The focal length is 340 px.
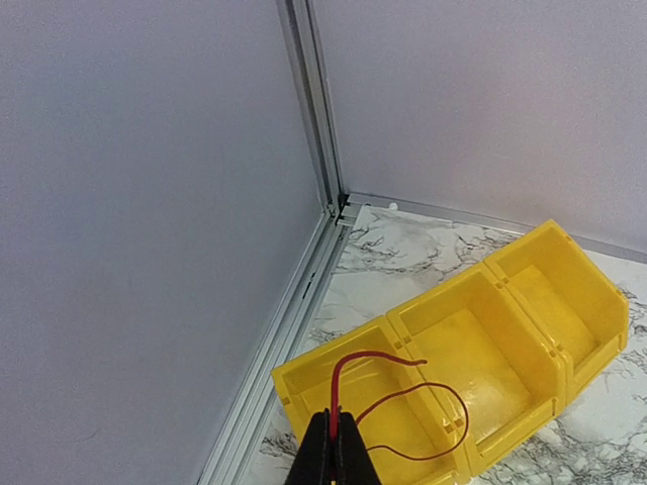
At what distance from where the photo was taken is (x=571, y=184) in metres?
0.373

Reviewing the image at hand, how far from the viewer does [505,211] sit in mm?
459

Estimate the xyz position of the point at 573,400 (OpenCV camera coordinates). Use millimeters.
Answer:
(275, 171, 291)

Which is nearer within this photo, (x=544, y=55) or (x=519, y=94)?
(x=544, y=55)

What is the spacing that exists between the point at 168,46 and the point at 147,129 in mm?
68

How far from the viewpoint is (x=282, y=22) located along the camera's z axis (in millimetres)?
333

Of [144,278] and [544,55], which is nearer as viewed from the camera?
[144,278]

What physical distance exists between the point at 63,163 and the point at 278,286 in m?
0.340

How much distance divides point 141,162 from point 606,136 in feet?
1.578

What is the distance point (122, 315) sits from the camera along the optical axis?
0.736ft

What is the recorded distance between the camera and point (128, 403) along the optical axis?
0.235m

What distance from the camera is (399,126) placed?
0.423 metres

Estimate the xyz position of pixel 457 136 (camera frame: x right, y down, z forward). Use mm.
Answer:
(163, -144, 400)

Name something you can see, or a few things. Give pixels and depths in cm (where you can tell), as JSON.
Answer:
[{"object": "red wire", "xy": [335, 389]}, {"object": "yellow bin", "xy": [505, 333], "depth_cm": 31.8}]

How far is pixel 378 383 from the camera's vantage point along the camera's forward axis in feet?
1.139

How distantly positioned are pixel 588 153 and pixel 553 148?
0.161 feet

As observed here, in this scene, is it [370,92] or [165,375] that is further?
[370,92]

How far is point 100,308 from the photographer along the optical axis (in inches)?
8.02
